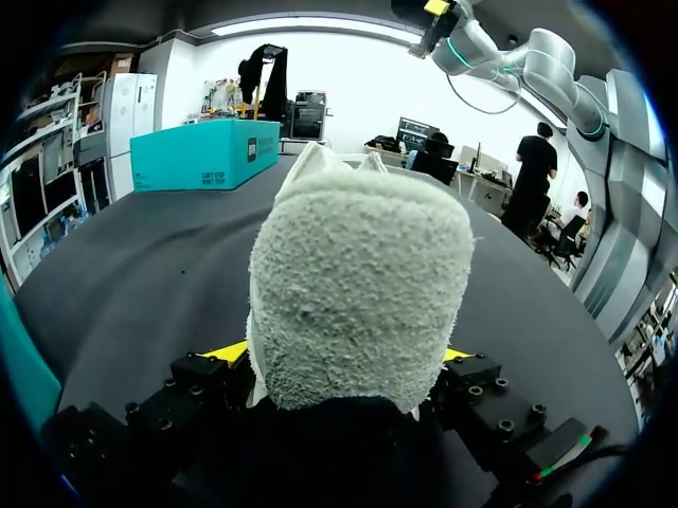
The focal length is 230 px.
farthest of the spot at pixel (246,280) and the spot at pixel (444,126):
spot at pixel (444,126)
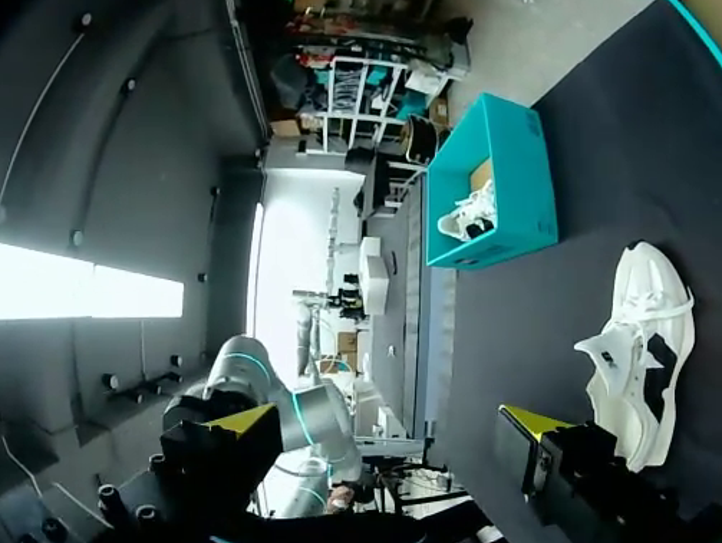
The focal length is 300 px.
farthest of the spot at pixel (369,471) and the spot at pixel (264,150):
spot at pixel (264,150)
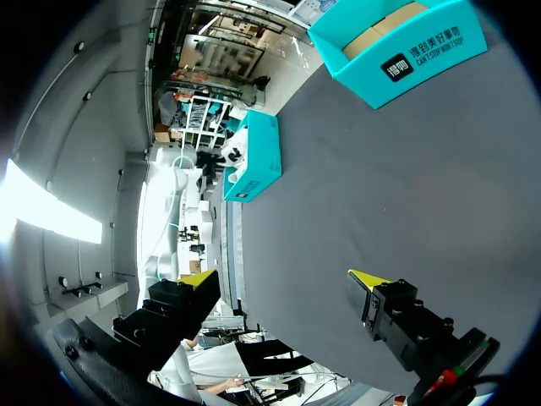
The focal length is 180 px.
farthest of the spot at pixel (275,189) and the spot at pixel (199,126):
spot at pixel (199,126)
